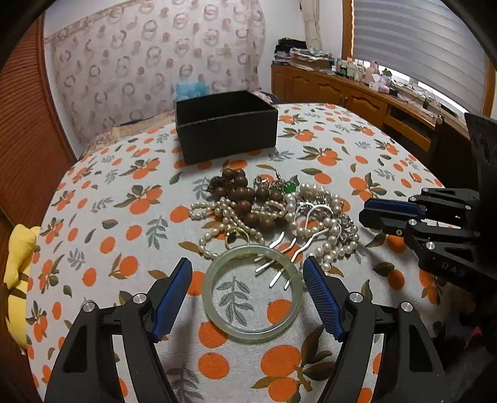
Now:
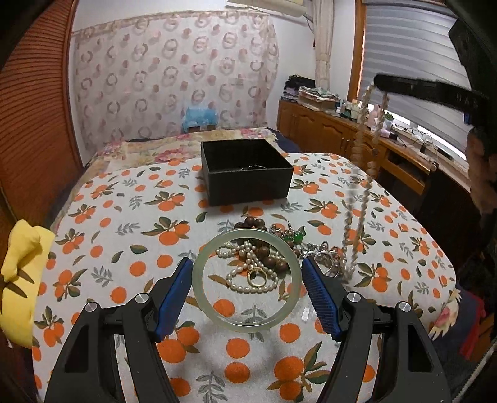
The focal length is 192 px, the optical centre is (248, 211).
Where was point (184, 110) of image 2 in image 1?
[173, 86]
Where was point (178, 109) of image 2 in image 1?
[167, 87]
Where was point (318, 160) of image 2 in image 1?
[312, 110]
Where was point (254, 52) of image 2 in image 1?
[238, 20]
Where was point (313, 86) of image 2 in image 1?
[304, 47]
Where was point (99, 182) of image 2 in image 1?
[80, 166]
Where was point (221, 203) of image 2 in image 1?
[198, 160]
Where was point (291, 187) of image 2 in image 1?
[281, 135]
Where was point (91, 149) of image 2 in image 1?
[85, 143]
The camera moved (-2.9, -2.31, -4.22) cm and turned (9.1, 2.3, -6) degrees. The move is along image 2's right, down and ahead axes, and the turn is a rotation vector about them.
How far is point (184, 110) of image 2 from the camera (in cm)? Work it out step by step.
Same point in image 1: (173, 86)
Lens distortion: too large to triangulate
Depth: about 180.1 cm
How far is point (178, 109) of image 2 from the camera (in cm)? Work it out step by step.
Same point in image 1: (167, 87)
Lens distortion: too large to triangulate
Depth: about 176.8 cm
